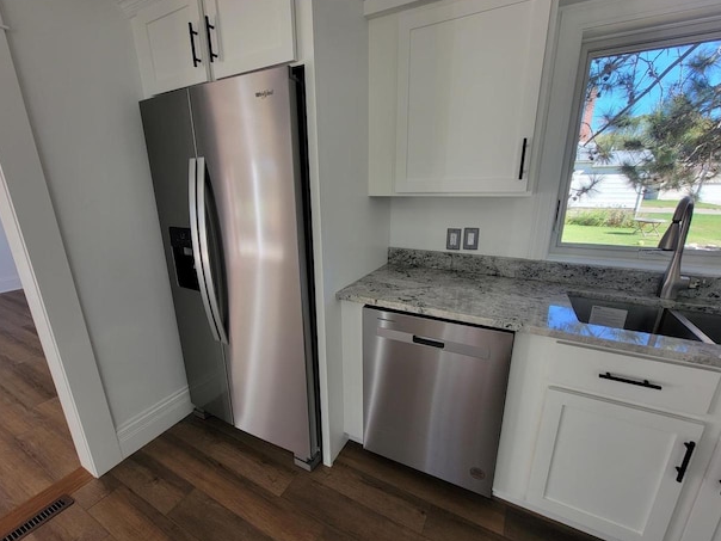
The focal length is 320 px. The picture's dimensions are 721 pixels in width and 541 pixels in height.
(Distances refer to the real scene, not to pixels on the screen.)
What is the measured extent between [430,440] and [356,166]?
4.18ft

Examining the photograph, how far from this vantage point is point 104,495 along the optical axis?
4.87 feet

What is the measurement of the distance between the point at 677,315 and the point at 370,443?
1.43 meters

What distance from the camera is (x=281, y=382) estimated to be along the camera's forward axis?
59.3 inches

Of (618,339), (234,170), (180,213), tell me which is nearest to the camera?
(618,339)

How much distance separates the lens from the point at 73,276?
4.60 ft

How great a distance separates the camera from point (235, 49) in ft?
4.12

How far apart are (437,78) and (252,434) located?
6.49 ft

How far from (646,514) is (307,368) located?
1.33 m

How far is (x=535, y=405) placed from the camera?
4.00 feet

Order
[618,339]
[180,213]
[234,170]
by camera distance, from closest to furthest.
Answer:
[618,339] < [234,170] < [180,213]

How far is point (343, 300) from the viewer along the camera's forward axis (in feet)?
4.84

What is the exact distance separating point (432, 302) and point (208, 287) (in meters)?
1.01

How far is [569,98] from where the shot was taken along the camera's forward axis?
1457mm

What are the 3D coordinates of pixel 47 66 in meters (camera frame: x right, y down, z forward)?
(-1.26, -0.82, 1.27)

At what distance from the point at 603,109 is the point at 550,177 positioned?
38 centimetres

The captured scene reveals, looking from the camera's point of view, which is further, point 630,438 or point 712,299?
point 712,299

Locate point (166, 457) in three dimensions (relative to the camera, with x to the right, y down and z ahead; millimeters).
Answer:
(-1021, 985, 1683)

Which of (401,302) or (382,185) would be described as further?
(382,185)

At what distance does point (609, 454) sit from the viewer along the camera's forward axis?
3.69 feet

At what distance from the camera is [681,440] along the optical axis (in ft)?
3.33

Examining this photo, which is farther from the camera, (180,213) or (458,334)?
(180,213)

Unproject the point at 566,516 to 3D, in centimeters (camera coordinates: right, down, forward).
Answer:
(80, 96, 127)
